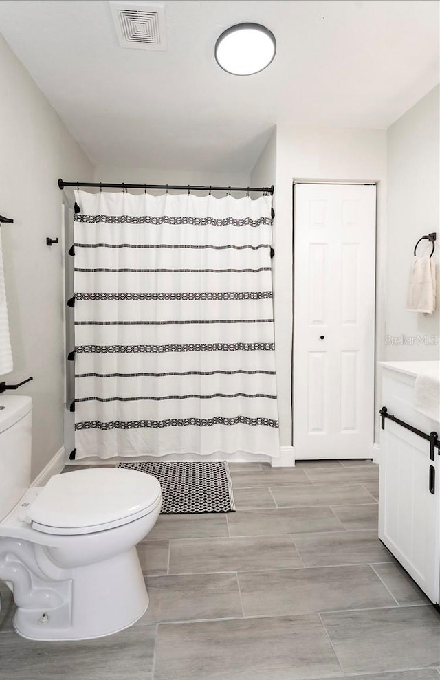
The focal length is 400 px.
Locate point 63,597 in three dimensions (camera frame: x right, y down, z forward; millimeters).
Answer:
(-551, 909, 1417)

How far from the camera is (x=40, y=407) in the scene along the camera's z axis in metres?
2.42

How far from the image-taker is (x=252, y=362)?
9.36 feet

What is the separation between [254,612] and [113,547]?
601 mm

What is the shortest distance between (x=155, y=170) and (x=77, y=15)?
199 cm

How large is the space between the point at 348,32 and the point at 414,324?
63.6 inches

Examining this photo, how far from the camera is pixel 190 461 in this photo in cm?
295

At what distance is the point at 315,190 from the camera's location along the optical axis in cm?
285

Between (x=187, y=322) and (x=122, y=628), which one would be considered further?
(x=187, y=322)

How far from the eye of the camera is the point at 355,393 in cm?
296

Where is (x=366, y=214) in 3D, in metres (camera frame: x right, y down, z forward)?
(1.05, -0.90, 2.88)

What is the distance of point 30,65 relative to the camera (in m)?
2.11

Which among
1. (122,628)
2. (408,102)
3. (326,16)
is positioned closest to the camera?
(122,628)

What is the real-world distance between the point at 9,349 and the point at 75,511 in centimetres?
78

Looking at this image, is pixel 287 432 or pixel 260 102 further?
pixel 287 432

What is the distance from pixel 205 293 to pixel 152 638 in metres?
1.97

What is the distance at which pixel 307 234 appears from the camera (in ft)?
9.36

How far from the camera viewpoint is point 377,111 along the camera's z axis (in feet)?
8.45

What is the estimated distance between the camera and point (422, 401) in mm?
1466

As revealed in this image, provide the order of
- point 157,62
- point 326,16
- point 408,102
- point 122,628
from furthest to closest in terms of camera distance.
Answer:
point 408,102 > point 157,62 > point 326,16 > point 122,628

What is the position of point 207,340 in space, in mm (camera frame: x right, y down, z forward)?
(-84, 5, 2822)

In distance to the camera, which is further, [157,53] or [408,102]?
[408,102]

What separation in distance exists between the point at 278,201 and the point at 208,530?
2.13 metres
